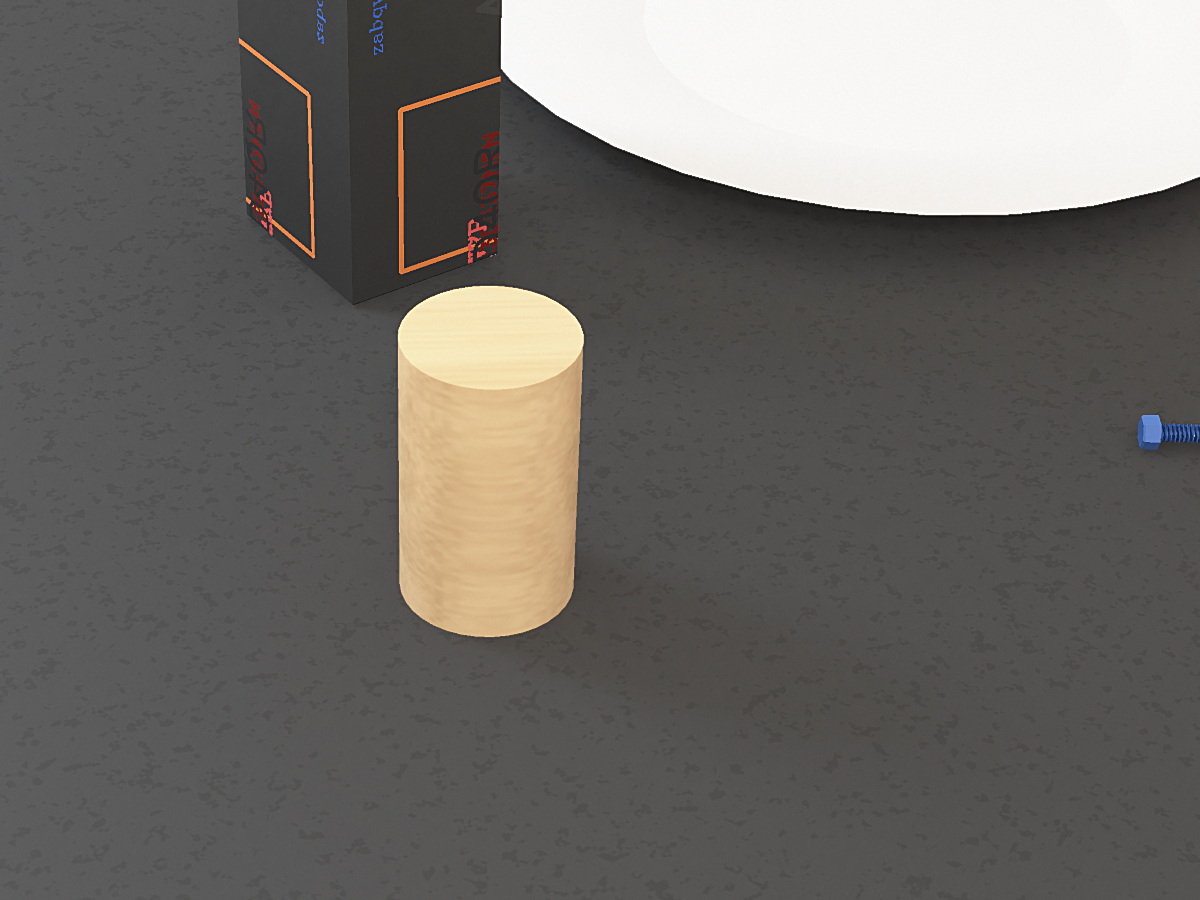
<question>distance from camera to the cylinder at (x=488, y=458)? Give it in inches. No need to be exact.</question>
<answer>20 inches.</answer>
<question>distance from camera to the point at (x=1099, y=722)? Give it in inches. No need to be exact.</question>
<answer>20 inches.</answer>
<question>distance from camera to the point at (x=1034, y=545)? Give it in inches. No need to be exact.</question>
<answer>22 inches.</answer>
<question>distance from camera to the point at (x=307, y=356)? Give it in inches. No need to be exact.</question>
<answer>23 inches.</answer>
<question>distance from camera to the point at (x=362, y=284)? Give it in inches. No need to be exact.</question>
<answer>24 inches.</answer>
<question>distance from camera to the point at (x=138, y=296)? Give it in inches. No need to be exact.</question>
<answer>24 inches.</answer>
